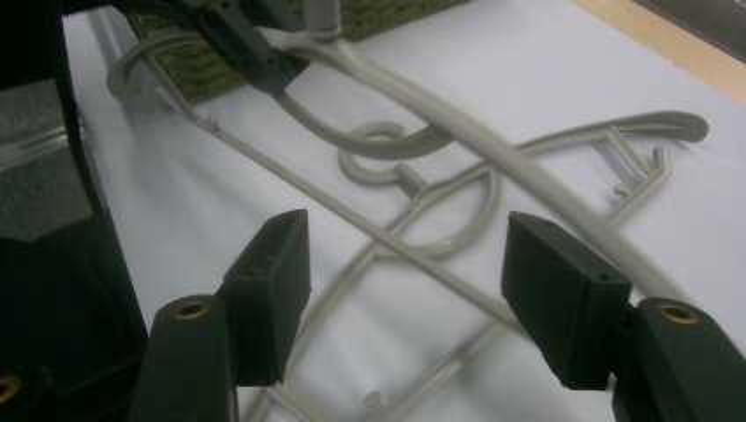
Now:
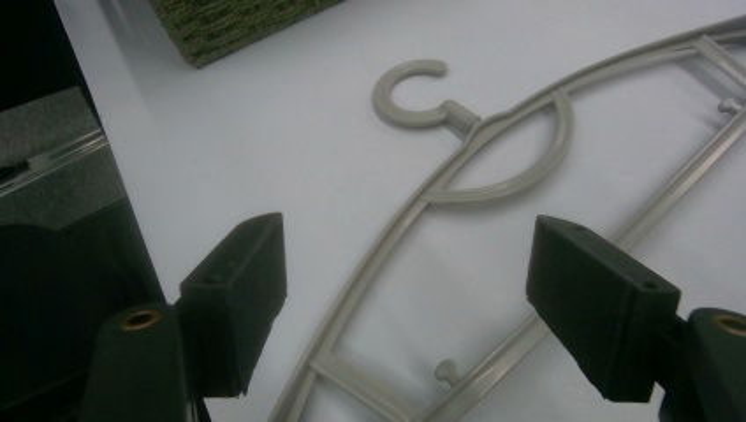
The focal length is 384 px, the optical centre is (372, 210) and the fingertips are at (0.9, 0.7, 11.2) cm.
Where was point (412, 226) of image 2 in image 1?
[361, 273]
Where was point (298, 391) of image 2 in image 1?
[255, 411]
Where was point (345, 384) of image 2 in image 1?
[293, 407]
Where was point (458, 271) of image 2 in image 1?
[395, 315]
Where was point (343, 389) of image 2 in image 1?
[291, 411]
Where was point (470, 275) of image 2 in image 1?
[405, 318]
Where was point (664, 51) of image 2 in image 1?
[580, 135]
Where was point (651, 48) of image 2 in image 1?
[570, 132]
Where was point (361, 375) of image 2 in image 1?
[306, 400]
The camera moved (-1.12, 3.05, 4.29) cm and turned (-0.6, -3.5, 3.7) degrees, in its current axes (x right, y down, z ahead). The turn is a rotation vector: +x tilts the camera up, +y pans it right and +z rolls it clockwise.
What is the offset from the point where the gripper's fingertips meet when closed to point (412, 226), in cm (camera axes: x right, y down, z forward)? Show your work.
Same point in image 1: (361, 273)
Lens distortion: small
Without the rotation = (361, 273) rotated by (0.6, 3.5, -3.7) degrees = (388, 269)
Shift in y = 269 - 226 = 43 px
Pixels from centre = 269 - 210 = 59 px
Depth = (focal length · move down - pixels from centre · move ahead) / shift = (384 · 3.05 - 59 · 4.29) / 43 = (1171.2 - 253.11) / 43 = 918.09 / 43 = 21.4 cm
Right of the camera = (x - centre x) · depth / focal length = (412 - 372) · 21.4 / 384 = 2.2 cm
Down from the camera = (y - centre y) · depth / focal length = (226 - 210) · 21.4 / 384 = 0.9 cm
Offset = (right, down, depth) - fingertips = (2.2, 0.9, 21.4) - (0.9, 0.7, 11.2) = (1.3, 0.2, 10.2) cm
Would closing now pinch that exact spot? no
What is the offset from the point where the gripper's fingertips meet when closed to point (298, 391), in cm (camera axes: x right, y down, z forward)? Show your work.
Same point in image 1: (255, 411)
Lens distortion: small, but there's too little parallax to triangulate reliably
Depth by eye ≈ 17.0 cm
Right of the camera = (x - centre x) · depth / focal length = (298 - 372) · 17.0 / 384 = -3.3 cm
Down from the camera = (y - centre y) · depth / focal length = (391 - 210) · 17.0 / 384 = 8.0 cm
Offset = (right, down, depth) - fingertips = (-3.3, 8.0, 17.0) - (0.9, 0.7, 11.2) = (-4.2, 7.3, 5.8) cm
Would closing now pinch that exact spot? no
